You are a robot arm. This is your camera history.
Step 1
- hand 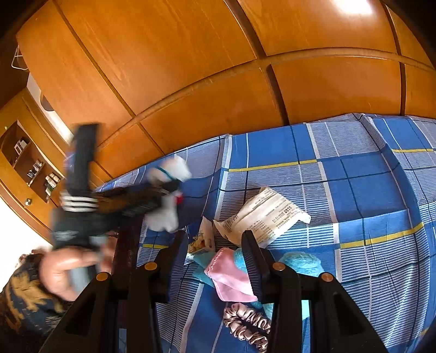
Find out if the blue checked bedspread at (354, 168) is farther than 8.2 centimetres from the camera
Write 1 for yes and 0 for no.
1
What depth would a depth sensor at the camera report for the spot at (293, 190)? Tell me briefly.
It's 23.3 centimetres away.
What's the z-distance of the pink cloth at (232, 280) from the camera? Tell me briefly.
Maybe 13.5 centimetres.
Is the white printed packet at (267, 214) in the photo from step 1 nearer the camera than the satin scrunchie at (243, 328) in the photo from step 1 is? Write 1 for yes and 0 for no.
0
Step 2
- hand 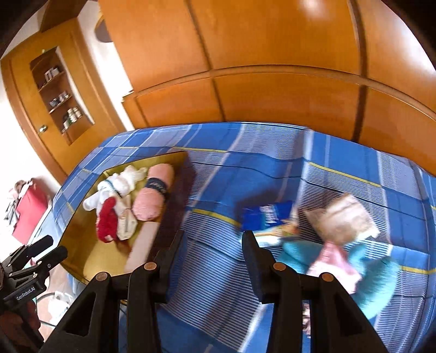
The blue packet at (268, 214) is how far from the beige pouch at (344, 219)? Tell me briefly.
The distance is about 10.5 centimetres.
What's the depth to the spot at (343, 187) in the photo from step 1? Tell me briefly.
Estimated at 19.4 centimetres.
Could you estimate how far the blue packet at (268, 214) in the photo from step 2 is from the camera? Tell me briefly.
The blue packet at (268, 214) in the photo from step 2 sits about 19.7 centimetres away.
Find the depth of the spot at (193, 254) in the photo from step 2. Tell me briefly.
About 21.3 centimetres from the camera.
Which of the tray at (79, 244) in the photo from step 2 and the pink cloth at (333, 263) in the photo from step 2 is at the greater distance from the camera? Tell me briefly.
The tray is the farther one.
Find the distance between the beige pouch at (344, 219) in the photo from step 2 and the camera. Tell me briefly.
Around 16.1 centimetres.
